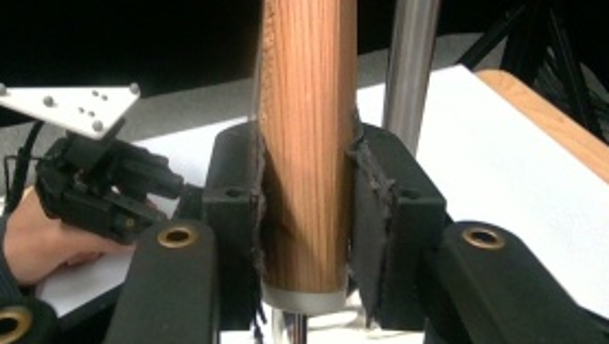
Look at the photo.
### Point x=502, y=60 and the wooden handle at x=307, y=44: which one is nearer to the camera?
The wooden handle at x=307, y=44

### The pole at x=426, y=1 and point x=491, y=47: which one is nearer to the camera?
The pole at x=426, y=1

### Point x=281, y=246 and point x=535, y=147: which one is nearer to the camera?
Point x=281, y=246

